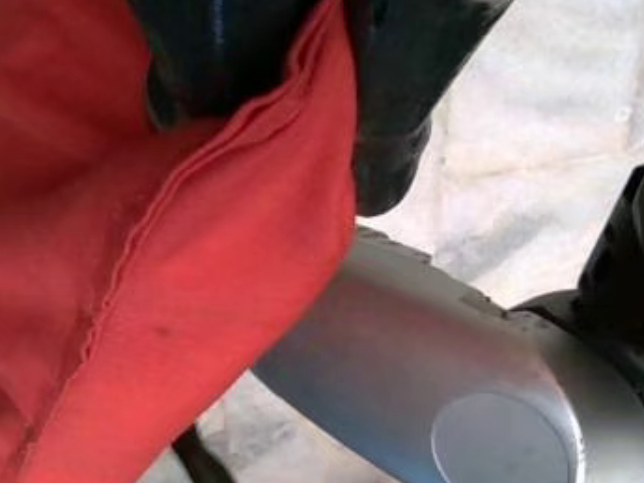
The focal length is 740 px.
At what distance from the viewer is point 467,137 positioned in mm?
981

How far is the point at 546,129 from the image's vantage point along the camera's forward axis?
1.012m

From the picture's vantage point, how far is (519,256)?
1113 mm

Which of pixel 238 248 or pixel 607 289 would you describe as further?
pixel 607 289

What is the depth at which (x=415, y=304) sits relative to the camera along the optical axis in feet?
1.029

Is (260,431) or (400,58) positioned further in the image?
(260,431)

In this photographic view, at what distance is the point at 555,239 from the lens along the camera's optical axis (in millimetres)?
1117

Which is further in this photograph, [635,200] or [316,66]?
[635,200]

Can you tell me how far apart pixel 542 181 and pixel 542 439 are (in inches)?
32.63

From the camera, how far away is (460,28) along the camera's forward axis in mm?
63

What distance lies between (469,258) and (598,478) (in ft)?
2.713

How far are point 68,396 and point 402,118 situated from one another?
0.197 feet

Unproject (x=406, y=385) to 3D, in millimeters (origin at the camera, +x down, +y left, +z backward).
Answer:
(58, -33, -301)

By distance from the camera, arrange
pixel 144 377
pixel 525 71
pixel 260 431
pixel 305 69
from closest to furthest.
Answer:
pixel 305 69 → pixel 144 377 → pixel 525 71 → pixel 260 431

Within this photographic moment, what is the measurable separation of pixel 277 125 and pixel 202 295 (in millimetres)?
22

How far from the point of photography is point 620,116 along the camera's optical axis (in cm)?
103.7

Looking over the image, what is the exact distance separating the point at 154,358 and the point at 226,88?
0.123 ft

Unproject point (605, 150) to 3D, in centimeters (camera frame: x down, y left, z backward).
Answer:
(-12.8, -39.4, -105.9)

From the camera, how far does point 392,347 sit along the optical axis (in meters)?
0.308

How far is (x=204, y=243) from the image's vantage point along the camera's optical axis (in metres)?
0.069

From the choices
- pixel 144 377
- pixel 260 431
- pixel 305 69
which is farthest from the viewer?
pixel 260 431

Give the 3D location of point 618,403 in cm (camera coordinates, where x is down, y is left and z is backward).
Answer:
(5.9, -10.7, -27.7)
